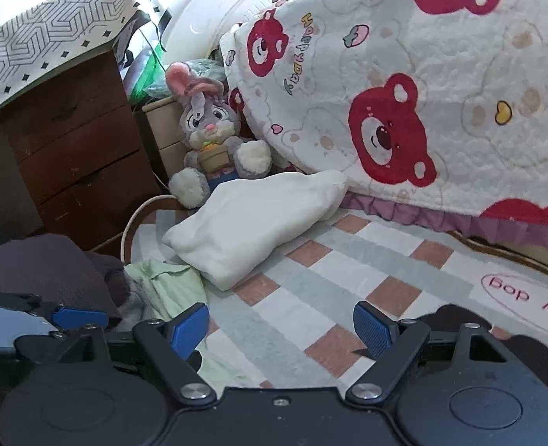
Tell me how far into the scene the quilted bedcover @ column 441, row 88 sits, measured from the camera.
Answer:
Close to 0.407m.
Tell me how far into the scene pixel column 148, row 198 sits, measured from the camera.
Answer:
Close to 0.721m.
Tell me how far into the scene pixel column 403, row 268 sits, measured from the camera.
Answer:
Close to 0.467m.
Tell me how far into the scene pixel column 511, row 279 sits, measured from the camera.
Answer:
Close to 0.357m.
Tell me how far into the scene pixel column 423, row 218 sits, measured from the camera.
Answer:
Close to 0.544m.
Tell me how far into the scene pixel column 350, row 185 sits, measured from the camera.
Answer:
Close to 0.671m.
